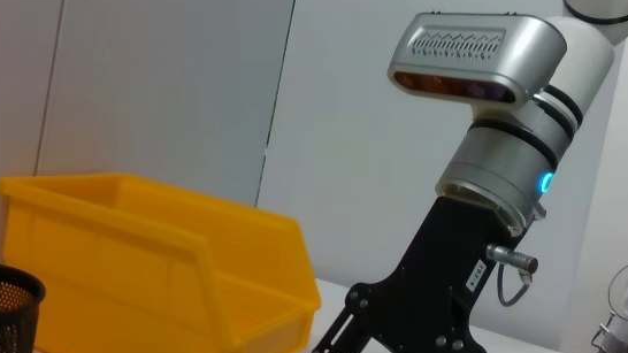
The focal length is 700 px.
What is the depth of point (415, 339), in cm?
39.6
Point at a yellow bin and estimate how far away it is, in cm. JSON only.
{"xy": [182, 290], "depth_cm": 45.6}
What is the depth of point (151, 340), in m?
0.47
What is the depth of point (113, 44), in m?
0.60
